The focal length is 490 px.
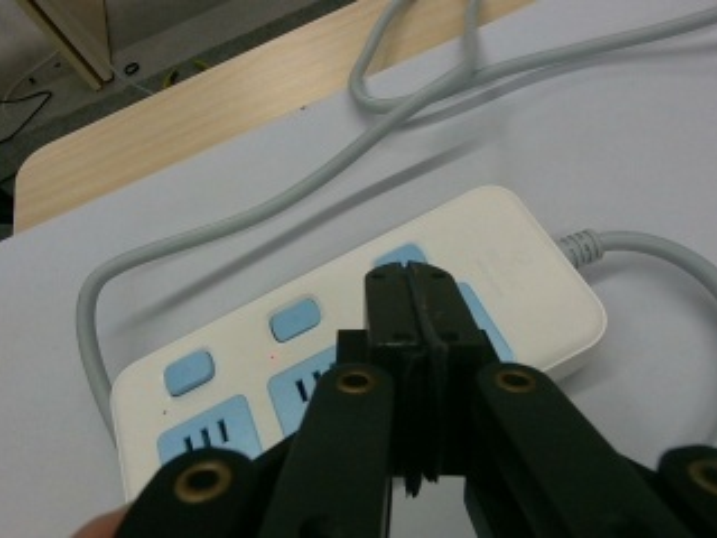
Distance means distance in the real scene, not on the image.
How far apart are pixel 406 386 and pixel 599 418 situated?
0.117 m

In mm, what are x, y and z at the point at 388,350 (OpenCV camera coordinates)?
(5, 13, 80)

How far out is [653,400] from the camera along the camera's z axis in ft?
0.532

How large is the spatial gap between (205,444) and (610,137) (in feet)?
0.677

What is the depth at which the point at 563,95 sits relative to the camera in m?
0.229

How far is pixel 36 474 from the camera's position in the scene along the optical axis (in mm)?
201

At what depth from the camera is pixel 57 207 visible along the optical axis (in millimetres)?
305

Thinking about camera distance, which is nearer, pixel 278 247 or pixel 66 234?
pixel 278 247

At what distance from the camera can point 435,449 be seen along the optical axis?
79 mm

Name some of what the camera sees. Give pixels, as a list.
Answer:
- white power strip (332, 337)

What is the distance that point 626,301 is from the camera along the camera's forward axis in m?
0.179

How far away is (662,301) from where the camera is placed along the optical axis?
0.176m

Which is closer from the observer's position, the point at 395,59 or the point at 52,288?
the point at 52,288

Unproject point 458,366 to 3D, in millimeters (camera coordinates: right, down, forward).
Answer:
(16, 16, 78)

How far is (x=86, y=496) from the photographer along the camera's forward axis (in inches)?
7.53

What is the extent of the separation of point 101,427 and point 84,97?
5.208 feet

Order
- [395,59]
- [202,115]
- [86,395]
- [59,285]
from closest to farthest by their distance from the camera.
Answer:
[86,395] → [59,285] → [395,59] → [202,115]

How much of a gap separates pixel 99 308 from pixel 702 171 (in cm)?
27.4
